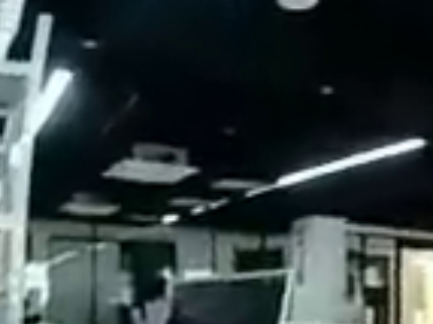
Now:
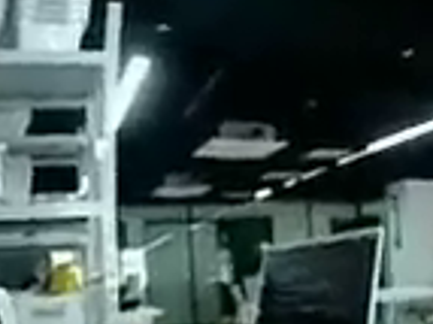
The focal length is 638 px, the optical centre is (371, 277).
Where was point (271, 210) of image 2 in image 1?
[175, 235]
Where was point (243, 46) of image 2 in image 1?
[165, 70]
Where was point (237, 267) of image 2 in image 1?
[138, 291]
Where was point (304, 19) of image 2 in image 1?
[228, 48]
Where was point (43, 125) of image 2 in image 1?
out of view
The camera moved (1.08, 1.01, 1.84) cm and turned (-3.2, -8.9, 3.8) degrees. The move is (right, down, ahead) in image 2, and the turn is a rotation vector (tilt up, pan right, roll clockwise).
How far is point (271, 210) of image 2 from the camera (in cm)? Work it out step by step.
In image 1: (175, 235)
Lens distortion: too large to triangulate
Depth by eye: about 571.3 cm
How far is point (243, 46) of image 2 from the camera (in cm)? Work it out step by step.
In image 1: (165, 70)
Lens distortion: too large to triangulate
Depth by eye: about 417.0 cm
